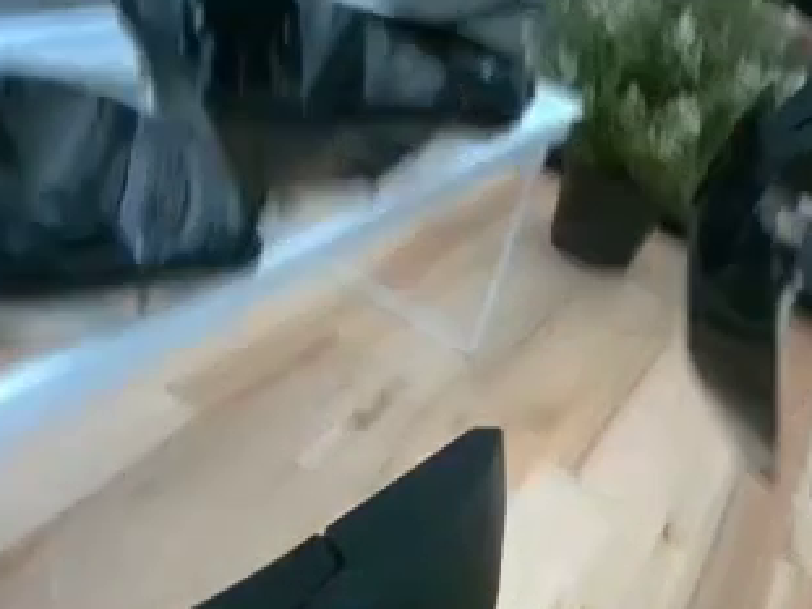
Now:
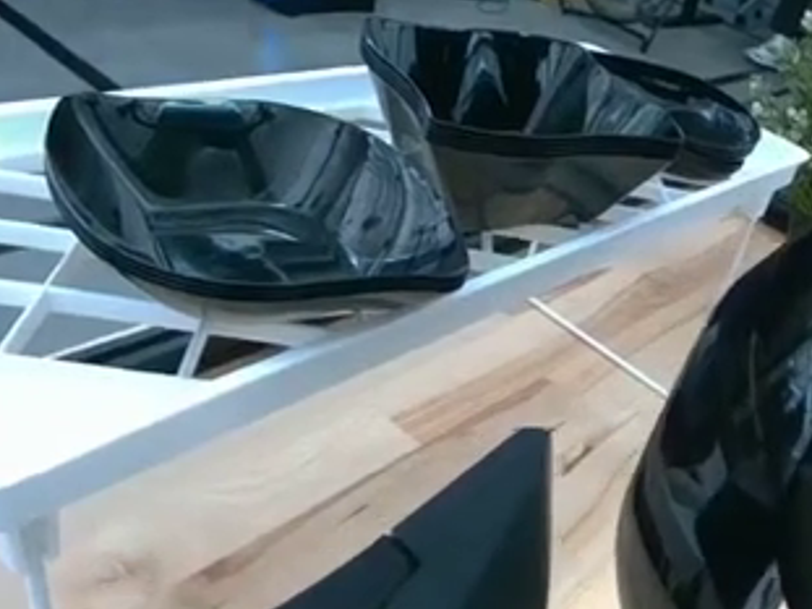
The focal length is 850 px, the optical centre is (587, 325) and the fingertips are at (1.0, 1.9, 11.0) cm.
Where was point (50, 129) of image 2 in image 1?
out of view
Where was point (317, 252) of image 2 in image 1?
[92, 236]
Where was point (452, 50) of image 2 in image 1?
[222, 17]
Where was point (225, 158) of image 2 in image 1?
out of view
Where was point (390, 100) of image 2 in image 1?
[154, 65]
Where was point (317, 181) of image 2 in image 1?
[81, 158]
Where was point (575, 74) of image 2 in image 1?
[351, 36]
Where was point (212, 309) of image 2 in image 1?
out of view
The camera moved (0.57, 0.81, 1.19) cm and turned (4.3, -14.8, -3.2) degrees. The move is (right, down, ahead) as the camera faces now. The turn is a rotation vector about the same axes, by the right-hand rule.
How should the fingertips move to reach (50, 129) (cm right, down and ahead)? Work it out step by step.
In image 1: out of view, so can't triangulate
Depth by eye: about 20.3 cm
Right of the camera: about -13.0 cm
Down from the camera: about -4.7 cm
Offset = (right, down, depth) - fingertips = (-13.0, -4.7, 20.3) - (1.0, 1.9, 11.0) = (-14.0, -6.6, 9.3) cm
If I closed now, would that point be between the fingertips? no
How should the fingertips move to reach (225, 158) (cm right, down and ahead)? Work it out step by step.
In image 1: out of view, so can't triangulate
Depth by eye: about 22.5 cm
Right of the camera = (x - centre x) * depth / focal length = (225 - 587) * 22.5 / 850 = -9.6 cm
Down from the camera = (y - centre y) * depth / focal length = (158 - 325) * 22.5 / 850 = -4.4 cm
Offset = (right, down, depth) - fingertips = (-9.6, -4.4, 22.5) - (1.0, 1.9, 11.0) = (-10.6, -6.3, 11.5) cm
If I closed now, would that point be between the fingertips? no
